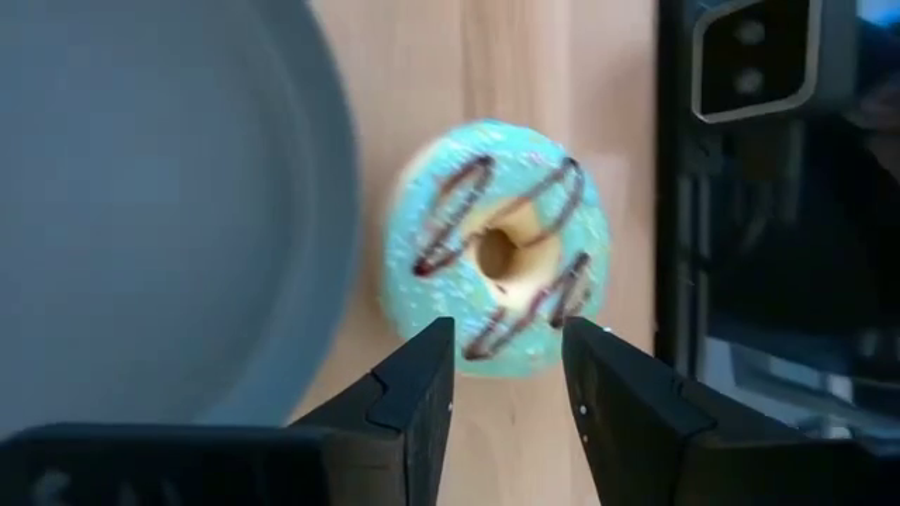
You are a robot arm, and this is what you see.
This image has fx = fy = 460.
1. Does a tool sliding straight from the green-iced donut at [495, 250] to the black frame rail at [760, 211] move toward the image's left edge?
No.
2. Suppose the image were accidentally flipped horizontally. Would the green-iced donut at [495, 250] then show up to the right or left of the black frame rail at [760, 211]?
Right.
